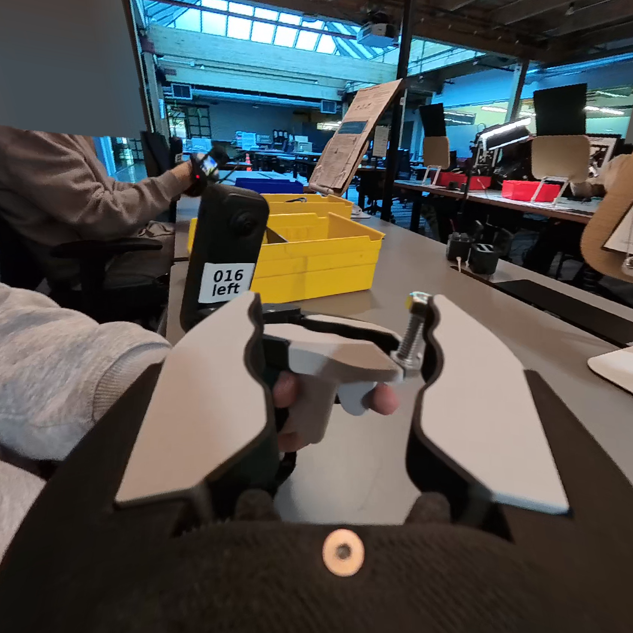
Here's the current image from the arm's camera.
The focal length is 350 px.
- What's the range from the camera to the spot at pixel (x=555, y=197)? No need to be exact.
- 1.98 metres
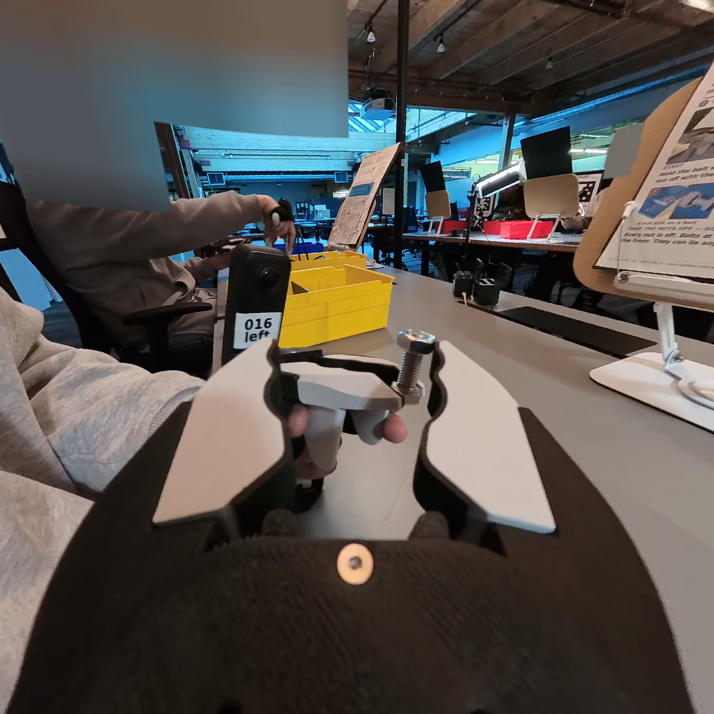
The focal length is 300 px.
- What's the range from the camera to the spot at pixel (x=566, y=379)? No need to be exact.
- 0.41 metres
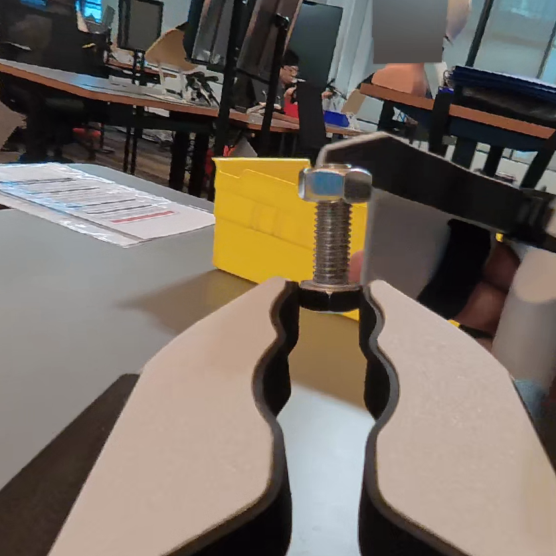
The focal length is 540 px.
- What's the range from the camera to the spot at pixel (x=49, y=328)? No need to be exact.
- 0.36 metres
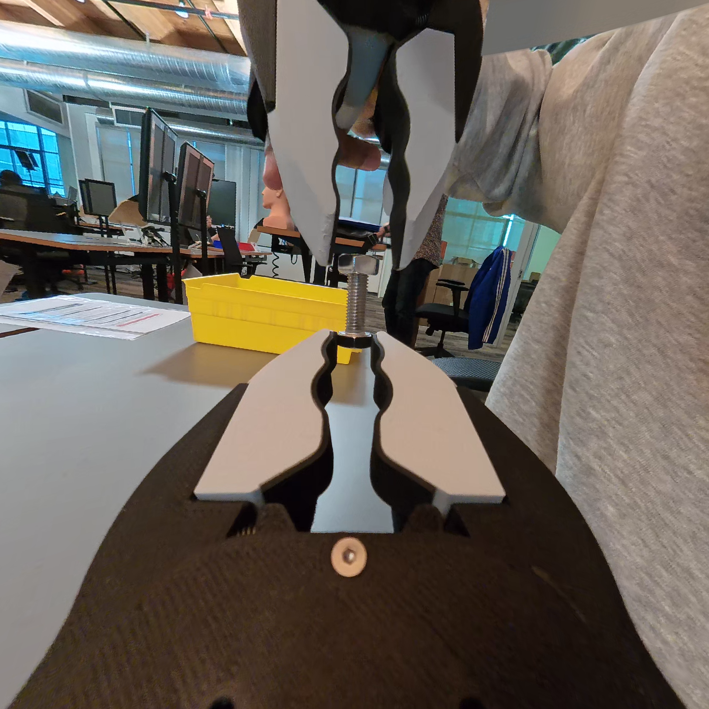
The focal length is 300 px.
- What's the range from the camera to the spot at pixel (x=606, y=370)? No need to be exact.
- 0.15 metres
